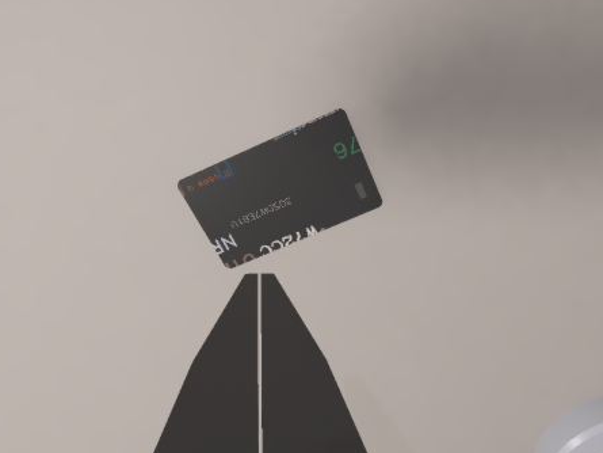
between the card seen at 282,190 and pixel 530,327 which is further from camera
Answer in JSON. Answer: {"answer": "pixel 530,327"}
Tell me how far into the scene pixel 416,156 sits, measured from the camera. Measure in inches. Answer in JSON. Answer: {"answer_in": 10.5}
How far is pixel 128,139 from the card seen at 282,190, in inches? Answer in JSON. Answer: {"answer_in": 2.9}
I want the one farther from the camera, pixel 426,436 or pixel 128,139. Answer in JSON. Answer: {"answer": "pixel 426,436"}
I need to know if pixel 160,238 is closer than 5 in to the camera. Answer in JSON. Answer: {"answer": false}
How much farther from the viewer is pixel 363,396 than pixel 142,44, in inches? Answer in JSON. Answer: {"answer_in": 4.0}
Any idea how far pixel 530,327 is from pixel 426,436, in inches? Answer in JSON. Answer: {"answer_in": 3.8}
